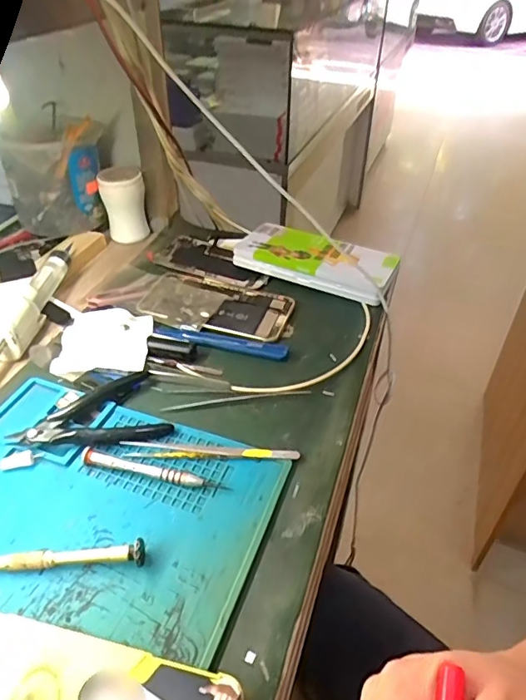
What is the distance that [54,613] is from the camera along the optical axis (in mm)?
307

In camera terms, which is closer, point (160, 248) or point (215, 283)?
point (215, 283)

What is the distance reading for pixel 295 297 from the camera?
1.864 ft

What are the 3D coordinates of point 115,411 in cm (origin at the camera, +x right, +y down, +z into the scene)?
(-12.5, 5.2, 43.3)

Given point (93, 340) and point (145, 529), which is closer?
point (145, 529)

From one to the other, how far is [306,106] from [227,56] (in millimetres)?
259

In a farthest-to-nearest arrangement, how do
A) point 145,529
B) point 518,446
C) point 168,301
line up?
1. point 518,446
2. point 168,301
3. point 145,529

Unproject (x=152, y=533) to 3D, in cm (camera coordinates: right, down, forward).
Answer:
(-7.5, 12.5, 34.9)

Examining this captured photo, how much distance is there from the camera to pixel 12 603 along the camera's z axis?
1.023 feet

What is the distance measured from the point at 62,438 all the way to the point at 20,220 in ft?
1.239

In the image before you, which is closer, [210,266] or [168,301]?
[168,301]

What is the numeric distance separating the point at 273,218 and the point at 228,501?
1169 mm

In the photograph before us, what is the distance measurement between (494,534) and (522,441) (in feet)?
0.784

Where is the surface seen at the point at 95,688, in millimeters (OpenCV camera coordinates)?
(-85, 171, 259)

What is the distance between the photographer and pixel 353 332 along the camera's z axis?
20.21 inches

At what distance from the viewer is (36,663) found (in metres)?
0.268

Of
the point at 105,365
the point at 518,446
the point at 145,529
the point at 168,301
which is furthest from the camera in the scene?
the point at 518,446

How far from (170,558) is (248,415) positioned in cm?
13.6

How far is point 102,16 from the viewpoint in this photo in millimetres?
427

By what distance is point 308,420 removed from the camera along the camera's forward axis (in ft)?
1.407

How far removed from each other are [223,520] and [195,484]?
1.40 inches

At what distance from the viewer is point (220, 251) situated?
0.633 m

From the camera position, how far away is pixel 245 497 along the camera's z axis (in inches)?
14.55
